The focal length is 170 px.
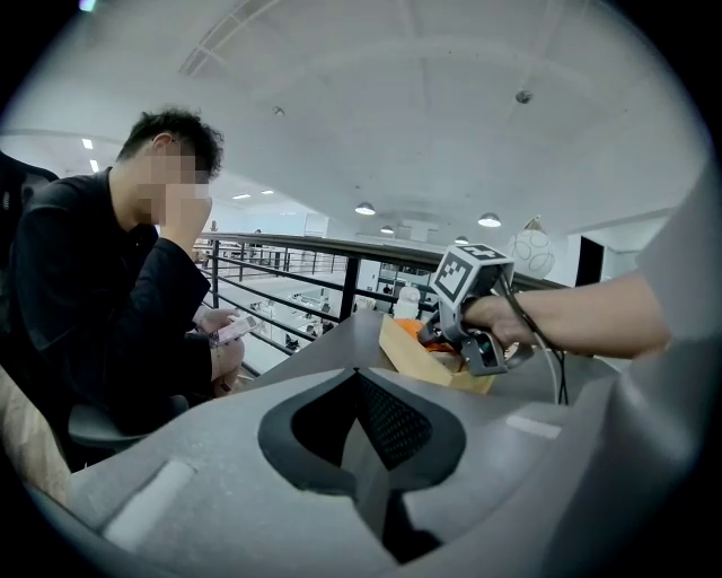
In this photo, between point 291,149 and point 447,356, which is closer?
point 447,356

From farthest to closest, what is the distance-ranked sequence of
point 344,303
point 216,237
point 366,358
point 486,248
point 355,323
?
point 216,237 → point 344,303 → point 355,323 → point 366,358 → point 486,248

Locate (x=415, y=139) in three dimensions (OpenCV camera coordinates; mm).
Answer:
(1097, -2880, 2593)

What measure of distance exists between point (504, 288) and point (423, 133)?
376.0cm

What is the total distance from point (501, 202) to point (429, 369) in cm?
535.5

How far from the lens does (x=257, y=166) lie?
255.4 cm

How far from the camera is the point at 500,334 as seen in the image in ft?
0.538

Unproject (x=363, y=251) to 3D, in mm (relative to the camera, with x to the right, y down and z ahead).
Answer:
(23, -173, 785)

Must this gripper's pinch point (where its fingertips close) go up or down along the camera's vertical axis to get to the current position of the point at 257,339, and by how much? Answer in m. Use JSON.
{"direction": "down", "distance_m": 0.371}

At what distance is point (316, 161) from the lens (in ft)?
10.832

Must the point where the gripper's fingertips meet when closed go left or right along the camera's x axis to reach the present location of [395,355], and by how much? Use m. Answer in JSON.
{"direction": "right", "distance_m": 0.066}

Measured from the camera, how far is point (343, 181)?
4188mm

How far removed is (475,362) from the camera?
177 mm

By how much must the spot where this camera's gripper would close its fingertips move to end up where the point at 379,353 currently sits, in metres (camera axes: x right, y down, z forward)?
(0.039, 0.097, 0.264)

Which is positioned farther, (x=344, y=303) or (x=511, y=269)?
(x=344, y=303)

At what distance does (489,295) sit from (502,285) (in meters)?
0.025

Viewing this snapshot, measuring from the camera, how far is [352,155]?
3.305 metres

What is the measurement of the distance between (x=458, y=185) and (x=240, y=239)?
464.5 cm

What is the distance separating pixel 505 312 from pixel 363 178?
4954mm

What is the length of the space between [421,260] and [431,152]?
143.09 inches

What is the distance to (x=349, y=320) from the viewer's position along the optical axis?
55.2 centimetres

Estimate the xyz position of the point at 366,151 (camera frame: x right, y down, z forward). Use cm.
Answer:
(15.8, -300.4, 317.1)

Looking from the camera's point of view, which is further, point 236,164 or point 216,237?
point 236,164

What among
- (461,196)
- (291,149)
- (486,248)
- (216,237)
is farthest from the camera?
(461,196)

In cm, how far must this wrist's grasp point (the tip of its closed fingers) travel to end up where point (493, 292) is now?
21.0

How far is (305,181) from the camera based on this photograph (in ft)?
11.907

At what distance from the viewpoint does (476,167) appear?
2759 millimetres
